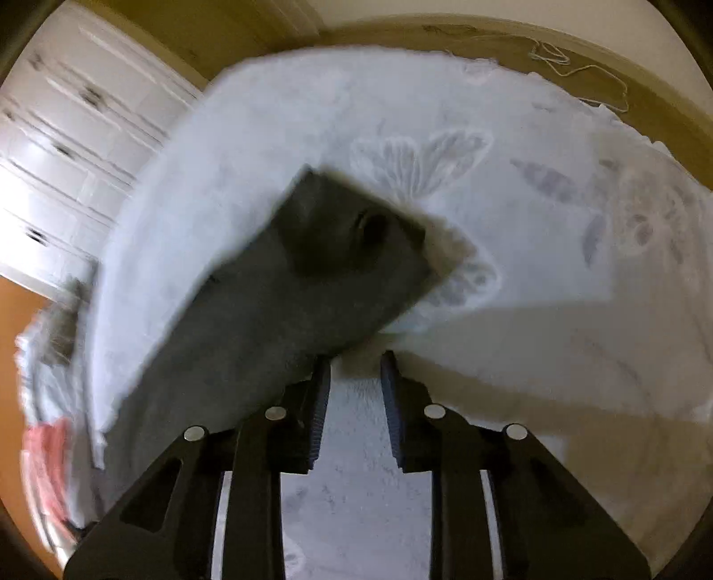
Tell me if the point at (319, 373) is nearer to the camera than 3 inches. No
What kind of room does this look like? A bedroom
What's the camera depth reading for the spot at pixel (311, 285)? 5.7 inches
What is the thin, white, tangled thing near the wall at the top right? A cord or cable
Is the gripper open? Yes, there is a gap between its two black fingers.
